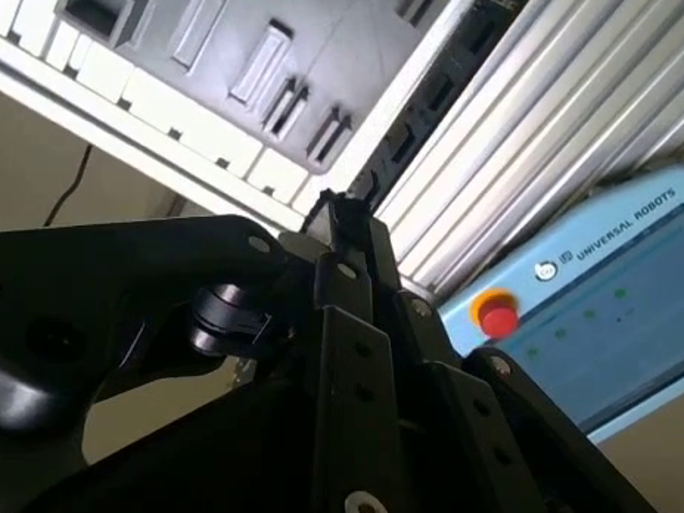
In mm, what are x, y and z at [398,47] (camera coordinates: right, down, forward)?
(37, -137, 385)

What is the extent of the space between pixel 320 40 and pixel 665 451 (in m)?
1.910

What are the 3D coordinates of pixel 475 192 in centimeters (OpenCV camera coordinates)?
(10.1, -4.9, 44.7)

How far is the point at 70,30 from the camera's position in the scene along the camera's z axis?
0.380 metres

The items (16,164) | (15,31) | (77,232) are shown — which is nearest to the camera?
(77,232)

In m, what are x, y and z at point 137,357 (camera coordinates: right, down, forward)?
(-0.033, 0.016, 0.092)

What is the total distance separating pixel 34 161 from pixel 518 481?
4.698 feet

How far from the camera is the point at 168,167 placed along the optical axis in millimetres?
429

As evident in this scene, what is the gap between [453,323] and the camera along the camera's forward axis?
45.7cm

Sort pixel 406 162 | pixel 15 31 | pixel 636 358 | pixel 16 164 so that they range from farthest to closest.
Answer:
1. pixel 16 164
2. pixel 636 358
3. pixel 15 31
4. pixel 406 162

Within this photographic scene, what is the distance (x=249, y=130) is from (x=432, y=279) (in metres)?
0.192

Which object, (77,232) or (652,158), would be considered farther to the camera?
(652,158)

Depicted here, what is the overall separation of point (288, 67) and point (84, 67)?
13.9 cm

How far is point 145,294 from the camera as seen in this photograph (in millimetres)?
88

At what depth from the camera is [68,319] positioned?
0.074 meters

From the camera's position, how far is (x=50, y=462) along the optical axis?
0.219ft

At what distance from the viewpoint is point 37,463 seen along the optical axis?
0.215 feet

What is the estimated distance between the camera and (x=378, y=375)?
89 millimetres

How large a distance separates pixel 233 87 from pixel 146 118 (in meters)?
0.073

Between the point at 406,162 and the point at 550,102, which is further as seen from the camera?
the point at 550,102

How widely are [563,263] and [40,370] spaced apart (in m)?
0.422

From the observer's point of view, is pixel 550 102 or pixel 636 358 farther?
pixel 636 358

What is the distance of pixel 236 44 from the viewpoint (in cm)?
38.0
